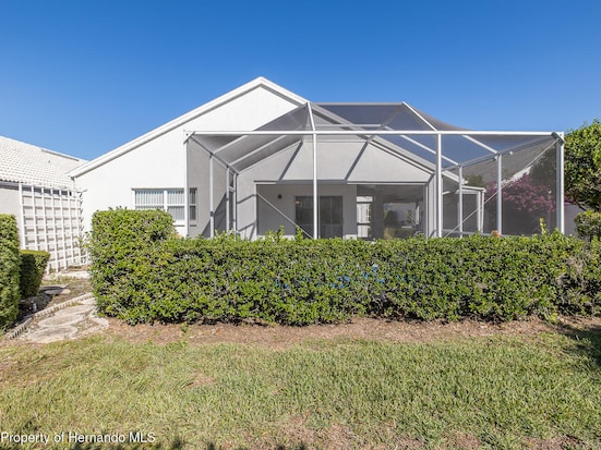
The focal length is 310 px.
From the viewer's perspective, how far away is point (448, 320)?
13.4 feet

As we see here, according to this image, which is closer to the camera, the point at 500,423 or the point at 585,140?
the point at 500,423

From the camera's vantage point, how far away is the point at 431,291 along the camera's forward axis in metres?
4.02

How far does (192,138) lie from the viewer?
220 inches

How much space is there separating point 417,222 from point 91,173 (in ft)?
36.5

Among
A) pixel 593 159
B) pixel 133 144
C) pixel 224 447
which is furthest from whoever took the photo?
pixel 133 144

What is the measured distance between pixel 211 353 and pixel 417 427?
6.97ft

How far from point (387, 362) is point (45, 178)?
14.3 m

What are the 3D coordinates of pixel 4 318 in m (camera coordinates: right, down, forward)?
(-3.61, 1.15, 3.85)

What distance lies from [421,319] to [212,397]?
2829 mm

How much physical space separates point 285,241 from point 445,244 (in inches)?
83.4

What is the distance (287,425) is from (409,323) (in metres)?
2.46

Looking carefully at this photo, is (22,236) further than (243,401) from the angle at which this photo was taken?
Yes

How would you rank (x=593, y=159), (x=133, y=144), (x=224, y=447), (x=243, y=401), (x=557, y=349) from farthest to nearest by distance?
(x=133, y=144) > (x=593, y=159) > (x=557, y=349) > (x=243, y=401) > (x=224, y=447)

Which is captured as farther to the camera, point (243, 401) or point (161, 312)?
point (161, 312)

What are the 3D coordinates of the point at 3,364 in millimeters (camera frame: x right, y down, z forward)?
(-3010, 1418, 3195)

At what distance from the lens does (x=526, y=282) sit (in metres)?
4.06

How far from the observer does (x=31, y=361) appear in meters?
3.26

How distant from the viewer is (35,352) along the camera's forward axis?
11.4 feet

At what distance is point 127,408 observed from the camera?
2.38 m

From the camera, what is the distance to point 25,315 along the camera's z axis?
15.5 ft

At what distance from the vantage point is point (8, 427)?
2.21m

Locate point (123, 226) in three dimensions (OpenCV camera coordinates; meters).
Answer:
(-2.29, 0.02, 4.06)
